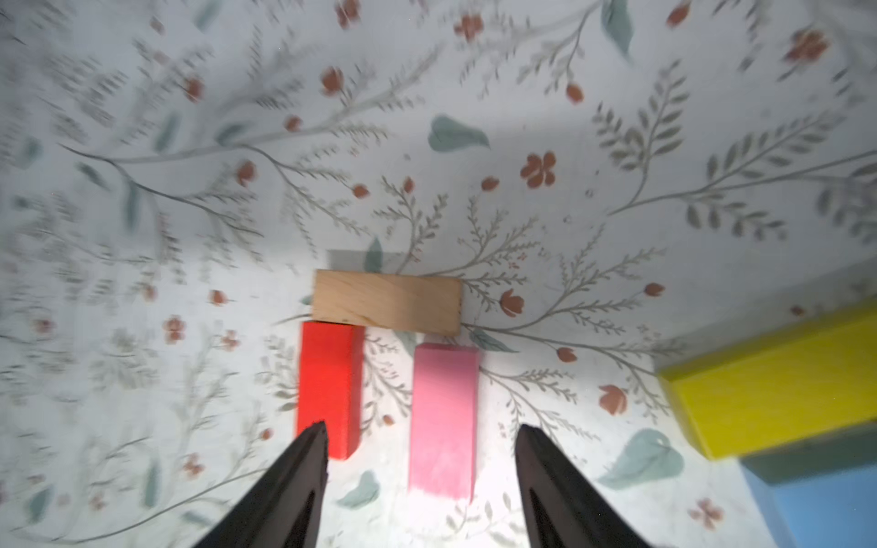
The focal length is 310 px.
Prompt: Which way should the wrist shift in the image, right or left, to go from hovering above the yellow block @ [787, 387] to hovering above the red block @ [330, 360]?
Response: left

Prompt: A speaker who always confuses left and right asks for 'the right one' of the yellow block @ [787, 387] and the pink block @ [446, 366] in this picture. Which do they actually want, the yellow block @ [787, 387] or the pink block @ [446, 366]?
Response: the pink block

